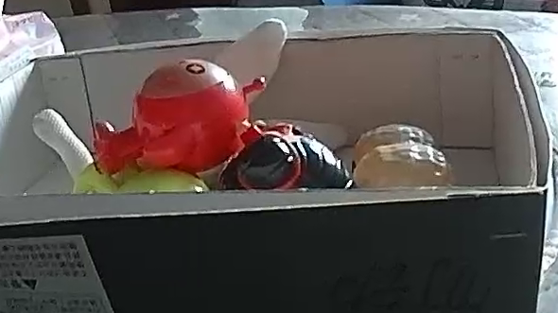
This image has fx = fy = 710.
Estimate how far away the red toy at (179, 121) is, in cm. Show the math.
True size: about 4.5 cm
Endpoints: (179, 62), (180, 169)
Size in the image = sqrt((180 - 179)^2 + (169 - 62)^2) = 107 px
Depth = focal length * true size / size in the image = 710 * 4.5 / 107 = 29.9 cm
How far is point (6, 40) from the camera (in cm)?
56.6
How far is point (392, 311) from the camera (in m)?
0.223
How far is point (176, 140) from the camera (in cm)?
27.8
